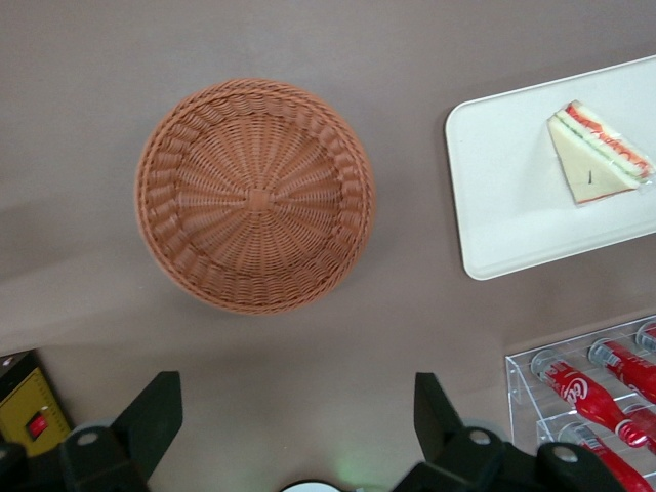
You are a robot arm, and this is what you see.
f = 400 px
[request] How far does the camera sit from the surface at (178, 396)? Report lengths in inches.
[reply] Around 5.9 in.
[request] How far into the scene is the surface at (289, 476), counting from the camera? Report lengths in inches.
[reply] Around 26.9 in.
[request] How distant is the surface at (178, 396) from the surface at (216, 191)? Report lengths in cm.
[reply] Around 40.6 cm.
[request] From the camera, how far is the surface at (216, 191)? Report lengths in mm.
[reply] Around 521 mm.
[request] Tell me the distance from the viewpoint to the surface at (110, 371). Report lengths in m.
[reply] Around 0.588 m.
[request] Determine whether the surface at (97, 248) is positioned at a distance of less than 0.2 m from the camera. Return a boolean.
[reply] False
